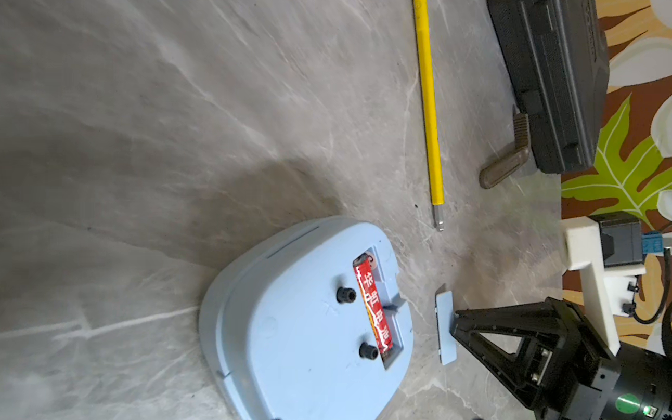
### Does pixel x=512, y=312 fall at a range of less than 20 centimeters from the camera? Format: JSON
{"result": false}

### which is nearer, pixel x=582, y=1 or pixel x=184, y=327
Format: JSON
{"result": "pixel x=184, y=327"}

### Pixel x=608, y=189 or pixel x=77, y=410, which one's closer? Format: JSON
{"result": "pixel x=77, y=410"}

### closest to cam between pixel x=601, y=196 and pixel x=150, y=335? Format: JSON
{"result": "pixel x=150, y=335"}

### Measure the straight-line distance from pixel x=608, y=189 to pixel x=582, y=1. Measure in centimeters. Format: JSON
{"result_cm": 30.7}

